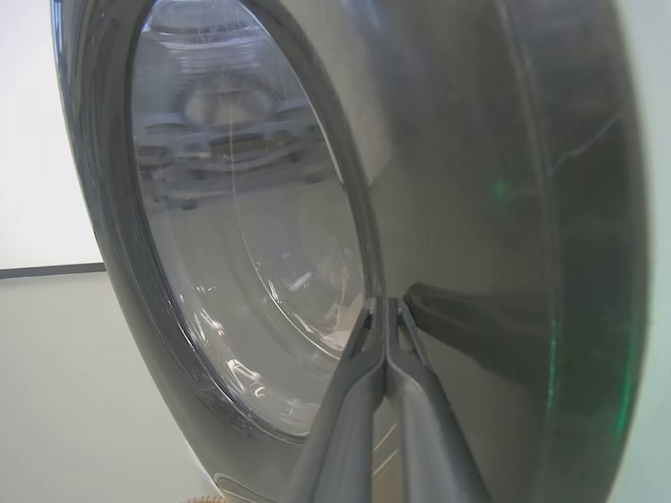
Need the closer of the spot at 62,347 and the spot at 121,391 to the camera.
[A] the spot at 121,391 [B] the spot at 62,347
[A]
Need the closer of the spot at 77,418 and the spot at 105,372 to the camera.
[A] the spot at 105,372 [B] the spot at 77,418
[B]
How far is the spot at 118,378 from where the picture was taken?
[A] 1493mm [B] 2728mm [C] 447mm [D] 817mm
[D]
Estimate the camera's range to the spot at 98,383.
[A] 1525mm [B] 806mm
[B]
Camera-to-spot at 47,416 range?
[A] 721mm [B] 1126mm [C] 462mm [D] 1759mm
[A]
